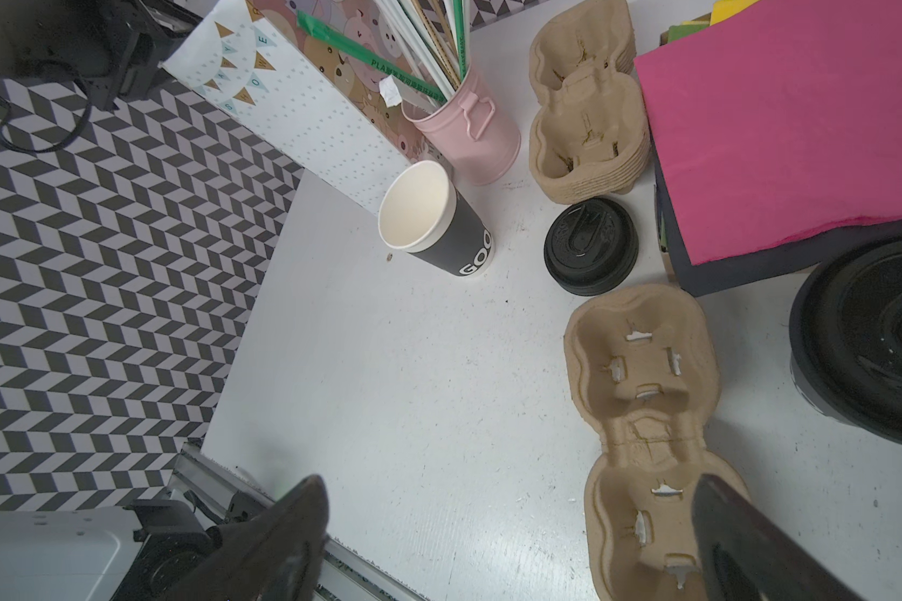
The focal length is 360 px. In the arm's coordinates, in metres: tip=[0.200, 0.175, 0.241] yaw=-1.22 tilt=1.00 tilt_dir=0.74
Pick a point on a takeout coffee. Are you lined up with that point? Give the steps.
Takeout coffee: at (889, 340)
Spot straight below the gripper: (647, 477)
Gap right in the image ≈ 0.123 m
Gap up in the image ≈ 0.050 m
Image right, in the arm's axes = (cos(yaw), sin(yaw)) = (cos(-1.22), sin(-1.22)) = (0.344, -0.939)
Image up, in the arm's axes = (-sin(yaw), cos(yaw)) = (0.939, 0.344)
Move = gap right × image right + gap up × image up = 0.123 × (0.344, -0.939) + 0.050 × (0.939, 0.344) = (0.089, -0.098) m
Goal = tip + move = (0.200, 0.175) + (0.089, -0.098) = (0.289, 0.077) m
Distance to move = √(0.089² + (-0.098)²) = 0.132 m
Lined up (within 0.02 m)? 0.132 ≥ 0.02, so no
